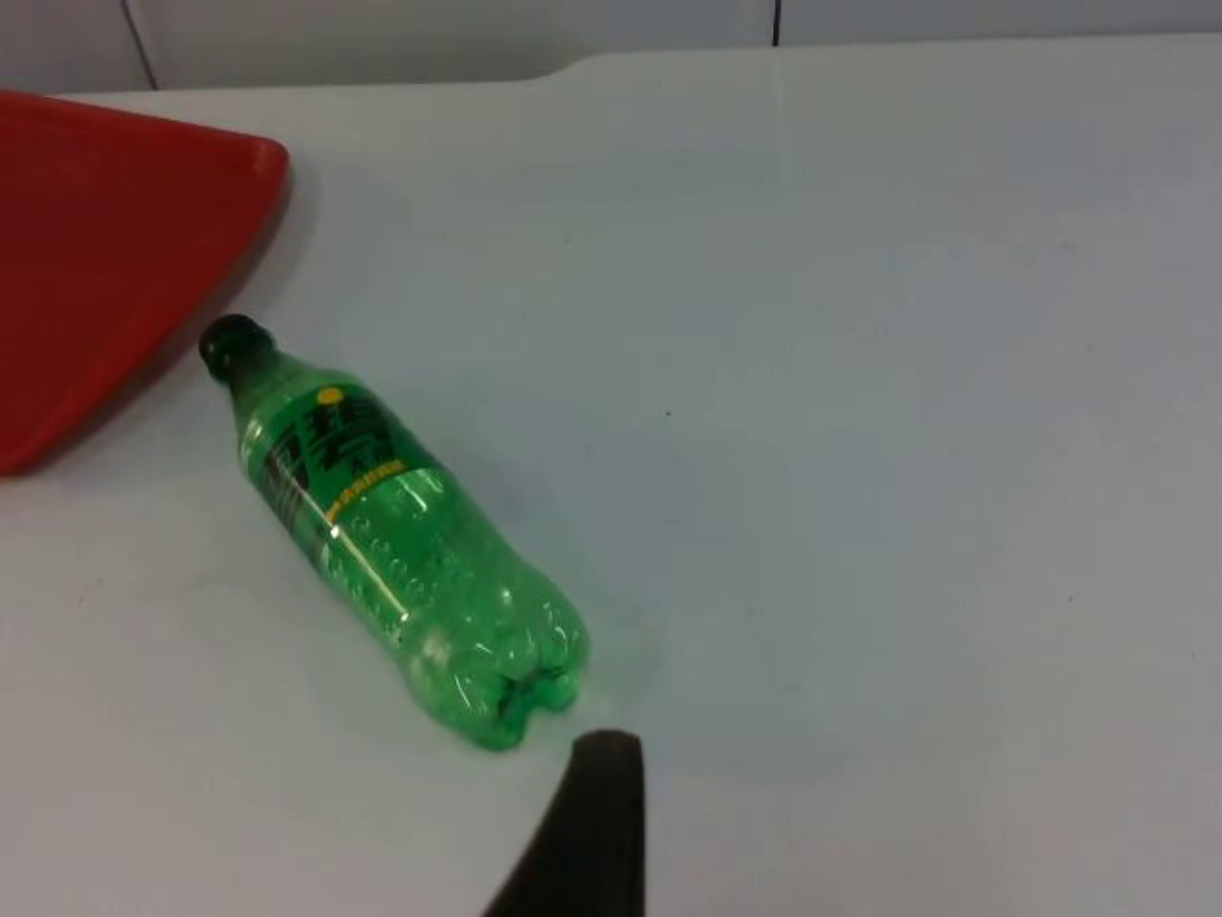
If the red tray at (128, 211) were slid sideways to the farther side edge of the photo, which edge would it reach, left or right?
right
If this photo were flipped upside down, would the bottle at (485, 639) appear above the black cap at (231, 339)?
yes
Suppose an object were set at the exact midpoint of the black cap at (231, 339) and the bottle at (485, 639). Would it show up left of the black cap at (231, 339) in the image?
no
Were the black cap at (231, 339) swapped with the bottle at (485, 639), would the black cap at (231, 339) move toward the right side of the frame?
yes
To push the red tray at (128, 211) off the farther of the photo's left and right edges, which side of it do I poke, right or left?
left
